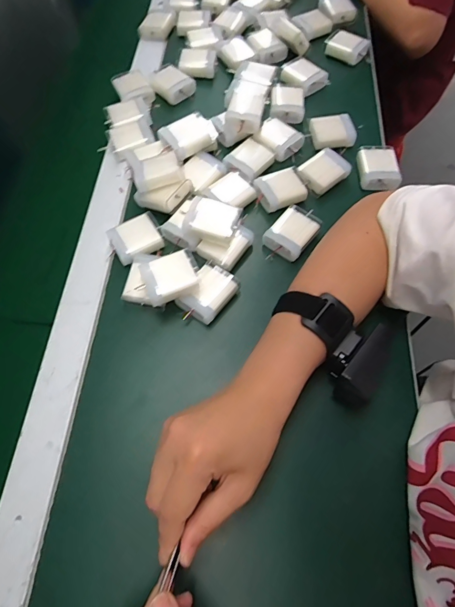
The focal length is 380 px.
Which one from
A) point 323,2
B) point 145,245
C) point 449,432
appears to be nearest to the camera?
point 449,432

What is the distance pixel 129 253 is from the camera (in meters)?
0.378

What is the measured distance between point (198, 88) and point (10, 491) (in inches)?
19.94

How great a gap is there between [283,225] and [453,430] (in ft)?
0.768

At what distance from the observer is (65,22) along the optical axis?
1.293 m

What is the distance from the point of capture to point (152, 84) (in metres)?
0.499

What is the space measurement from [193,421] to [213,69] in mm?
475

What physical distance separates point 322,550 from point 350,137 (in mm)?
431

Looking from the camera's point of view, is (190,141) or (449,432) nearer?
(449,432)

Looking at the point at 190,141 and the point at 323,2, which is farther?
the point at 323,2

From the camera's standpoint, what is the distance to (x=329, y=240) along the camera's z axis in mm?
336

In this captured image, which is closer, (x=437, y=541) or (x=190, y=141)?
(x=437, y=541)

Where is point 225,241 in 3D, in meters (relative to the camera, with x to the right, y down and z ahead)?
(-0.002, -0.061, 0.370)

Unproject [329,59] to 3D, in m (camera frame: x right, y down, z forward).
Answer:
(0.144, -0.342, 0.531)

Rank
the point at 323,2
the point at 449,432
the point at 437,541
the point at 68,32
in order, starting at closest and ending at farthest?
the point at 437,541 < the point at 449,432 < the point at 323,2 < the point at 68,32

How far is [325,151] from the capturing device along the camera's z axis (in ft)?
1.406

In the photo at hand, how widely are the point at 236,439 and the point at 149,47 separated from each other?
0.572 metres

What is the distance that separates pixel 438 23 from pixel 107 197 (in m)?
0.531

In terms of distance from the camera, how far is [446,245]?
0.880ft

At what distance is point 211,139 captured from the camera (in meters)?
0.429

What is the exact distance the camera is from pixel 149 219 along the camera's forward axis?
0.395 metres

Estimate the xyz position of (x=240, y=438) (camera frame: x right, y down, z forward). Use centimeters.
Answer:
(0.9, 9.1, 25.5)

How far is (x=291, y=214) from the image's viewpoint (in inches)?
15.70
